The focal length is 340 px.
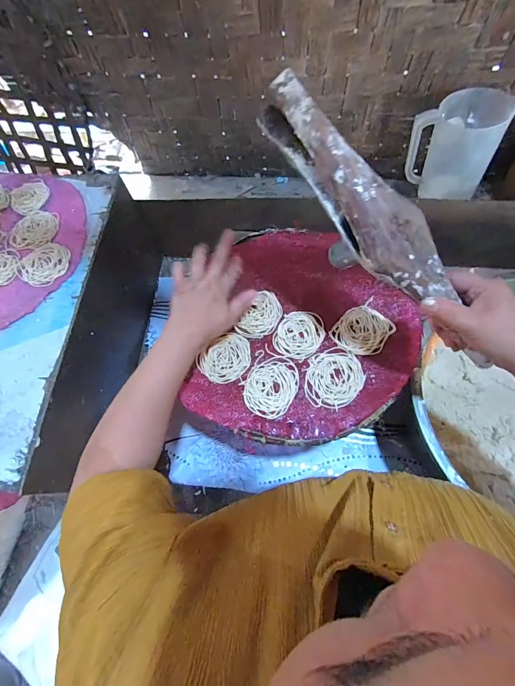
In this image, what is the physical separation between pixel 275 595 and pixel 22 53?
85.8cm

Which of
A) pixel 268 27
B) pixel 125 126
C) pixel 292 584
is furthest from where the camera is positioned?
pixel 125 126

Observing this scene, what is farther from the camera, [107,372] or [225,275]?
[107,372]

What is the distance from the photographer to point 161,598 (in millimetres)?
221

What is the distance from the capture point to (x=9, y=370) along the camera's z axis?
1.534 ft

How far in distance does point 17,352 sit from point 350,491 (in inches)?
18.63

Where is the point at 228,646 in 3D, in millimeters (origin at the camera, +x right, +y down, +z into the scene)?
(-18, 181, 202)

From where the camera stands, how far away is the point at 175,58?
1.864ft

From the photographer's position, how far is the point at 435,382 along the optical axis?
590 mm

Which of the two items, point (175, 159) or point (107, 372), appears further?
point (175, 159)

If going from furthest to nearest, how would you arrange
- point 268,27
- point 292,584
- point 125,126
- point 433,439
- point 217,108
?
point 125,126 → point 217,108 → point 268,27 → point 433,439 → point 292,584

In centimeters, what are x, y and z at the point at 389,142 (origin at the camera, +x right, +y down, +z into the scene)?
(26.5, -40.4, 67.8)

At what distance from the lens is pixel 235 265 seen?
0.492 m

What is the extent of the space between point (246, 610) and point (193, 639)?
0.037 meters

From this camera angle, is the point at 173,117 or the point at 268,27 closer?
the point at 268,27

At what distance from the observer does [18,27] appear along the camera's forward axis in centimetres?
53.2

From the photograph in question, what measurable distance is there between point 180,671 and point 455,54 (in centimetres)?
78.8

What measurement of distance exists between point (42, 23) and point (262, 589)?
0.824 metres

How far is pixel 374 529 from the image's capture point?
11.38 inches

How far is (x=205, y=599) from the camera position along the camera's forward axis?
8.97 inches

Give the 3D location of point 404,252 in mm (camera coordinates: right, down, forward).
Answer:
(133, -83, 307)

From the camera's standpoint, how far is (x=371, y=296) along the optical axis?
0.496m

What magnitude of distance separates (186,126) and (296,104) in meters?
0.507
